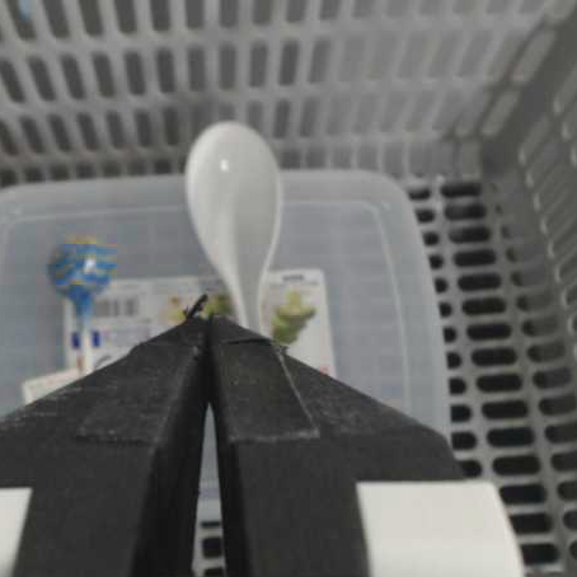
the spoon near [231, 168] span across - 4cm.
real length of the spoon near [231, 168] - 8cm.
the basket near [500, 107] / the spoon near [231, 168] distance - 18cm.
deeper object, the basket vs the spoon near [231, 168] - The basket.
